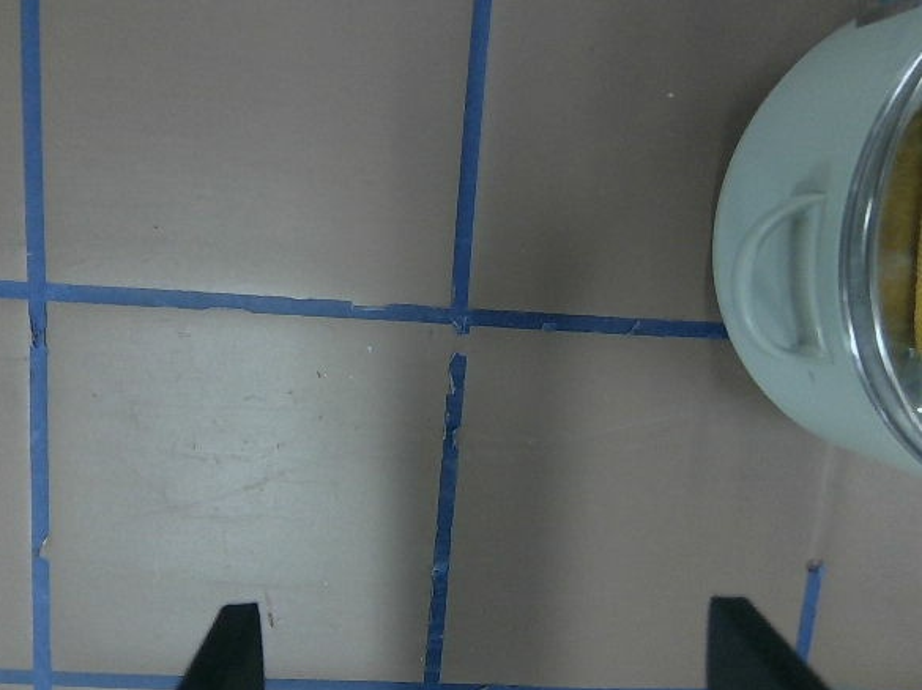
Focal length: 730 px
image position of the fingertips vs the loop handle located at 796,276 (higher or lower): lower
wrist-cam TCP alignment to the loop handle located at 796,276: 15 cm to the right and 7 cm up
